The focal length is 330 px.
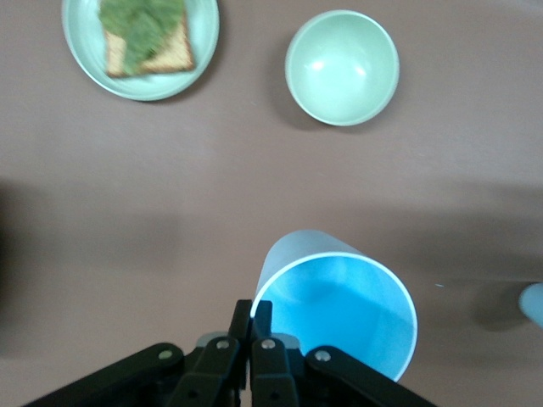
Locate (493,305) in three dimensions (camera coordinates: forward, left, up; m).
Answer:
(0.485, -0.327, -0.147)

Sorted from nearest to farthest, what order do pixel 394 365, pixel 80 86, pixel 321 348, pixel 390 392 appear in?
pixel 390 392 < pixel 321 348 < pixel 394 365 < pixel 80 86

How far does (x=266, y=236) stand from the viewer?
1.559ft

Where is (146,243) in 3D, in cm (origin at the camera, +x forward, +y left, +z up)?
(47.8, 18.6, -5.3)

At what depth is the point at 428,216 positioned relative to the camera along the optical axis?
1.543 ft

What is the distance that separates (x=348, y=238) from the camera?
0.474 m

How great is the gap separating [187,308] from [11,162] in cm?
32.8

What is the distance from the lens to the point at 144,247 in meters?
0.478

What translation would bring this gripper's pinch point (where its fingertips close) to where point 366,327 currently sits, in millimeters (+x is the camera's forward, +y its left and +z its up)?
(16, -61, -4)

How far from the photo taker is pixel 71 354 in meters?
0.498

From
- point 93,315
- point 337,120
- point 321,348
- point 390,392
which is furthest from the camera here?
point 93,315

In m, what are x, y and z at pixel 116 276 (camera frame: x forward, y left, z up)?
(0.484, 0.233, -0.103)

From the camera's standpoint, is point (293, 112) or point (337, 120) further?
point (293, 112)

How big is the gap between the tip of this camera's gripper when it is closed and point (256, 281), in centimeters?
32.2

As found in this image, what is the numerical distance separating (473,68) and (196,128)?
1.277 ft

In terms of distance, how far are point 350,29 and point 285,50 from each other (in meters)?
0.089

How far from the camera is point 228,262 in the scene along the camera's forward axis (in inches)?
18.88

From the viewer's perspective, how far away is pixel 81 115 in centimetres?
45.7

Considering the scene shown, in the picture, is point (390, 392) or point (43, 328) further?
point (43, 328)

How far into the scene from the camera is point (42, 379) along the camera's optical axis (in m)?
0.503

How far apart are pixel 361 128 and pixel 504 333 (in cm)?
37.6

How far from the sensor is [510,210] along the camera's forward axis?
1.537ft

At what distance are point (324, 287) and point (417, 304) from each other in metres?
0.324

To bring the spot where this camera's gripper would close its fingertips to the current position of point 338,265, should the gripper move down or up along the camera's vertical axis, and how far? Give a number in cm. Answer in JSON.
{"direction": "up", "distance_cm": 2.2}

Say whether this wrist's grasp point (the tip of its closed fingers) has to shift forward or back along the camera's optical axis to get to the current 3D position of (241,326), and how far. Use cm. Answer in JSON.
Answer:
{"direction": "back", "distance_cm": 2.9}

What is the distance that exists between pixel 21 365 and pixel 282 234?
448mm
